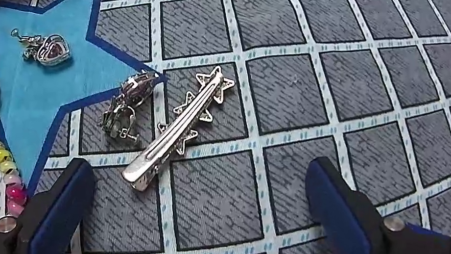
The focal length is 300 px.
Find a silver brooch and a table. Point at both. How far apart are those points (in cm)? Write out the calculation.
Silver brooch: pixel (128, 102), depth ≈ 12.6 cm
Table: pixel (353, 40), depth ≈ 15.0 cm
Offset in the image plane ≈ 12.0 cm
Depth offset = 15.0 − 12.6 = 2.4 cm
Distance = √(offset in the image plane² + depth offset²) = √(12.0² + 2.4²) = 12.2 cm
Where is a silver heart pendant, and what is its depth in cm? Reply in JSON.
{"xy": [47, 49], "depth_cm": 14.4}
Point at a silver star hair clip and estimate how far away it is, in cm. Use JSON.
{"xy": [179, 127], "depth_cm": 12.2}
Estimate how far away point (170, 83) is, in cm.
13.8
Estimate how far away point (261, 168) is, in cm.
11.9
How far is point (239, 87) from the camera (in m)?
0.138
